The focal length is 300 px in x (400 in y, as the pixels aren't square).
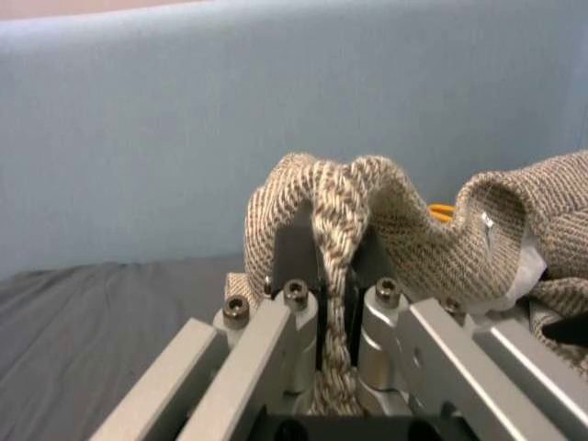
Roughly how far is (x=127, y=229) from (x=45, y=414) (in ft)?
1.101

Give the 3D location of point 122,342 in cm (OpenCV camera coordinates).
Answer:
(-24.0, 12.7, 42.2)

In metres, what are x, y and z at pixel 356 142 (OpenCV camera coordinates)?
(0.136, -0.125, 0.616)

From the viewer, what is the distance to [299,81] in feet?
1.883

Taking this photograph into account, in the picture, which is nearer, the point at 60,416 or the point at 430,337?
the point at 430,337

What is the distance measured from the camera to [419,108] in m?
0.606

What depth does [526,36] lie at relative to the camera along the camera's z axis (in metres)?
0.584

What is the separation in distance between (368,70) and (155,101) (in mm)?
412

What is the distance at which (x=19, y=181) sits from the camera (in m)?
0.584

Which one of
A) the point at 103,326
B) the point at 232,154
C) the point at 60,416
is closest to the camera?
the point at 60,416

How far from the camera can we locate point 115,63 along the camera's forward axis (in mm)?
540

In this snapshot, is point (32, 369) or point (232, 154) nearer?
point (32, 369)

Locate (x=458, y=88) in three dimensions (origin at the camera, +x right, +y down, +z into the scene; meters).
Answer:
(0.342, -0.206, 0.602)

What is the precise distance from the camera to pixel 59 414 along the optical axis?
1.109ft

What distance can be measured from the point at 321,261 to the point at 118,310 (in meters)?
0.482

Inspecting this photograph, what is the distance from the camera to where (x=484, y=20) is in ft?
1.869

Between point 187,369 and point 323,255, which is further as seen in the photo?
point 323,255

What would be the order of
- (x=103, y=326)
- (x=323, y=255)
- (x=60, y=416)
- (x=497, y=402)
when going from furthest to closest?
(x=103, y=326), (x=60, y=416), (x=323, y=255), (x=497, y=402)

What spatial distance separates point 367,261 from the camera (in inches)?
4.26

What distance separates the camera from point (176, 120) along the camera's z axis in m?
0.577

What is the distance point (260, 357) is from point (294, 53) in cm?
55.7

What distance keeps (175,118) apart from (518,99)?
2.310ft

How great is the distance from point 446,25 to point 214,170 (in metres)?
0.499
